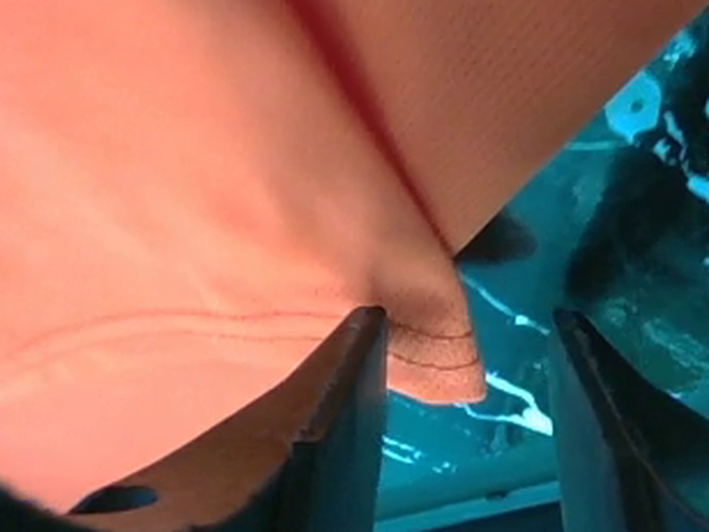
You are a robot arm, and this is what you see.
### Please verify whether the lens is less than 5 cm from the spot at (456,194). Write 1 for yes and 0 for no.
0

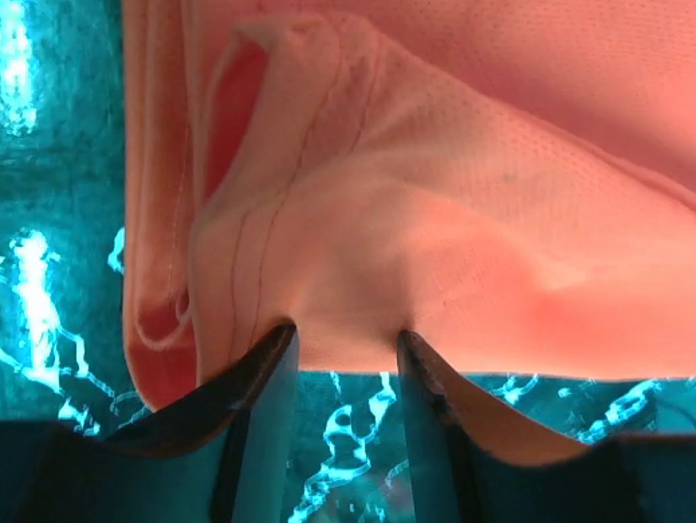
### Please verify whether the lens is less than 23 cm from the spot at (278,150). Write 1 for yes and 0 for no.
1

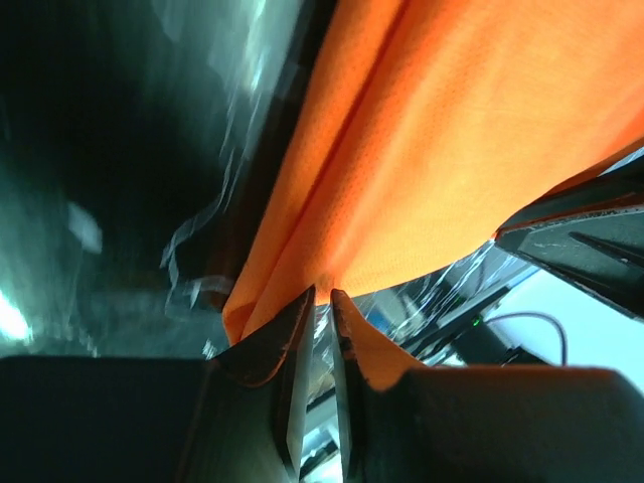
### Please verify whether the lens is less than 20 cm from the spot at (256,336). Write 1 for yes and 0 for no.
1

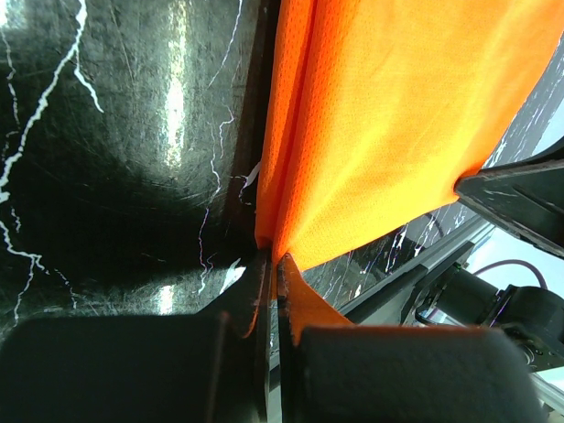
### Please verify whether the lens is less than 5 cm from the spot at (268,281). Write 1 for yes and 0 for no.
0

